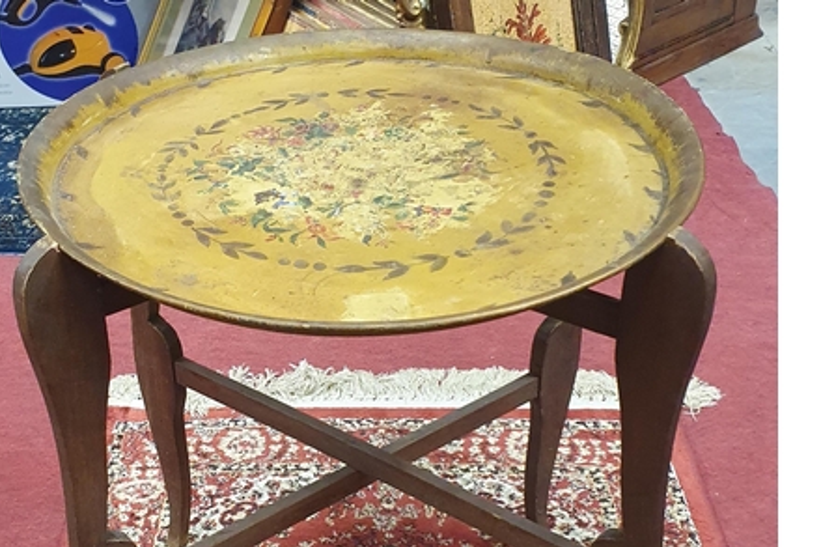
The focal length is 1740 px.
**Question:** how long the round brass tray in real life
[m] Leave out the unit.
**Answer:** 0.60

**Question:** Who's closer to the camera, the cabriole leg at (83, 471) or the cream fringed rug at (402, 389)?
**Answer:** cabriole leg

